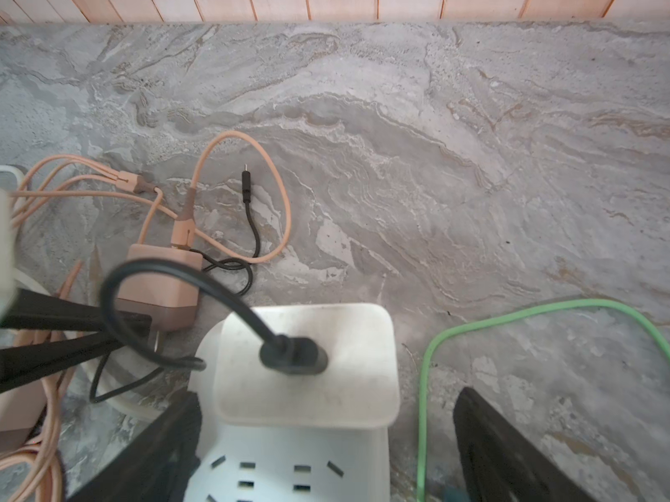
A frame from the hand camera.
ok so the surface at (410,103) and the surface at (6,22), which one is further away from the camera in this shot
The surface at (6,22)
When you look at this photo, can you tell me which of the two, the surface at (26,393) or the surface at (496,55), is positioned farther away from the camera that took it?
The surface at (496,55)
Find the depth of the surface at (473,185). No need to be exact.
19 cm
At what distance from the camera does the surface at (578,373) appear? No need to be exact.
15 cm
Work out how far the surface at (454,202) is from the camera's viewpoint. No need to be exact.
19 cm
